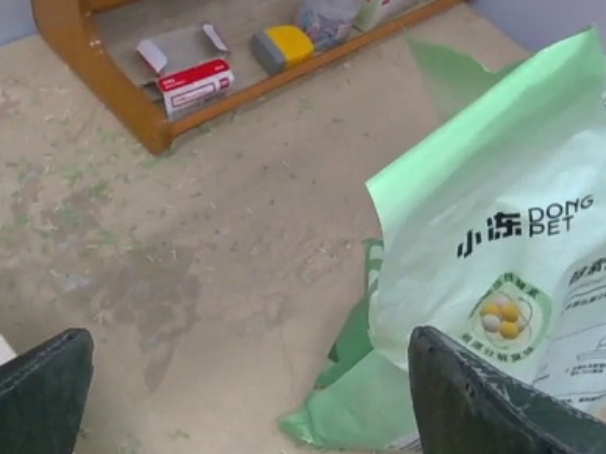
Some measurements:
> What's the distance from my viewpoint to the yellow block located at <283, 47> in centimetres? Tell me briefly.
The depth is 58.5 cm.
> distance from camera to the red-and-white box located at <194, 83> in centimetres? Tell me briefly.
It's roughly 51.0 cm from the lens.
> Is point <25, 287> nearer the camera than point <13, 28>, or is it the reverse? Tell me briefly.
It looks like point <25, 287> is nearer.
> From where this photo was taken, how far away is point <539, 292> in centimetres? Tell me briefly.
Looks like 27.9 cm.
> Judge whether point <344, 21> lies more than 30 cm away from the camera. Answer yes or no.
Yes
